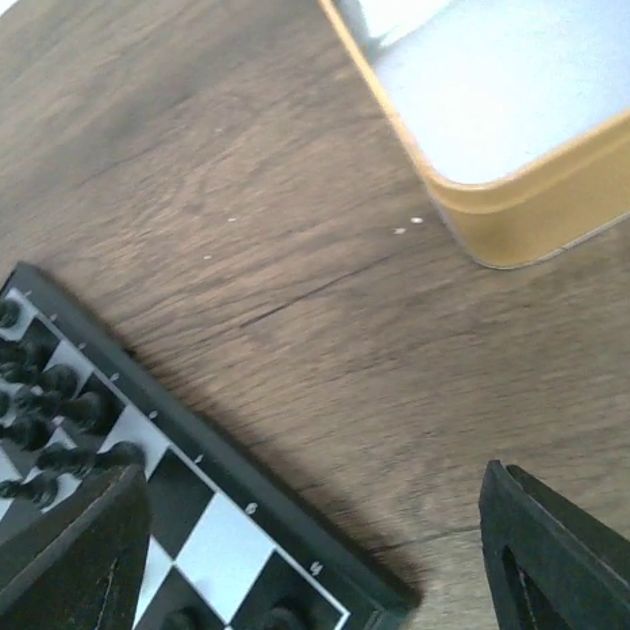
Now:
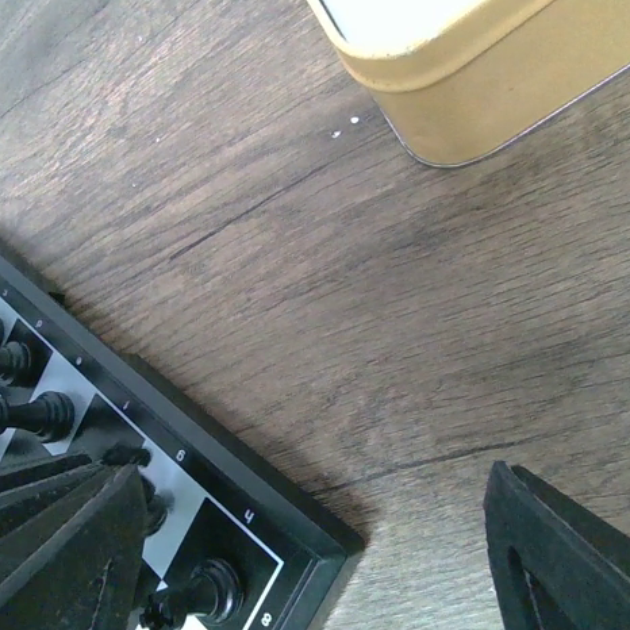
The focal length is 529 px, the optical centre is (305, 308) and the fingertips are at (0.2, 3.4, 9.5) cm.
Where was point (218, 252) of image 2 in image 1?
[287, 325]
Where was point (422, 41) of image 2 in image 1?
[495, 183]
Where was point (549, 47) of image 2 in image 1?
[591, 190]
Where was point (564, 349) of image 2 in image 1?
[603, 434]
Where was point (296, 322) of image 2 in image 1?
[359, 393]
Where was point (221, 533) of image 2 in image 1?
[288, 583]
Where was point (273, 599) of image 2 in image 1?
out of view
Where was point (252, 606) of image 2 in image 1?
out of view
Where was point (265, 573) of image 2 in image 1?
[331, 623]
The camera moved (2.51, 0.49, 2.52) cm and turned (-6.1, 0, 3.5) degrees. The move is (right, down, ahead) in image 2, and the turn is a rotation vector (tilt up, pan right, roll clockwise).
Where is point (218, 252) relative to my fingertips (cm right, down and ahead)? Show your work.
In image 1: (287, 325)
Lens distortion: small
Corrected for the turn = (287, 325) rotated by (6.1, 0, -3.5) degrees = (286, 270)
Shift in x = 286 - 218 = 68 px
Pixels from centre = 286 - 305 = -19 px
Depth = (focal length × move right - pixels from centre × move ahead) / shift = (529 × 2.51 - (-19) × 2.52) / 68 = (1327.79 - (-47.88)) / 68 = 1375.67 / 68 = 20.2 cm
Right of the camera = (x - centre x) × depth / focal length = (218 - 305) × 20.2 / 529 = -3.3 cm
Down from the camera = (y - centre y) × depth / focal length = (252 - 308) × 20.2 / 529 = -2.1 cm
From the fingertips = (right, down, depth) - fingertips = (-3.3, -2.1, 20.2) - (0.2, 3.4, 9.5) = (-3.5, -5.5, 10.7) cm
Between the fingers? no
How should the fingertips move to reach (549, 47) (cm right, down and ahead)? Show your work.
In image 1: (591, 190)
Lens distortion: small
Corrected for the turn = (591, 190) rotated by (6.1, 0, -3.5) degrees = (590, 111)
Shift in y = 111 - 47 = 64 px
Pixels from centre = 111 - 308 = -197 px
Depth = (focal length × move down - pixels from centre × move ahead) / shift = (529 × 0.49 - (-197) × 2.52) / 64 = (259.21 - (-496.44)) / 64 = 755.65 / 64 = 11.8 cm
Right of the camera = (x - centre x) × depth / focal length = (549 - 305) × 11.8 / 529 = 5.4 cm
Down from the camera = (y - centre y) × depth / focal length = (47 - 308) × 11.8 / 529 = -5.8 cm
From the fingertips = (right, down, depth) - fingertips = (5.4, -5.8, 11.8) - (0.2, 3.4, 9.5) = (5.2, -9.2, 2.3) cm
Between the fingers? no
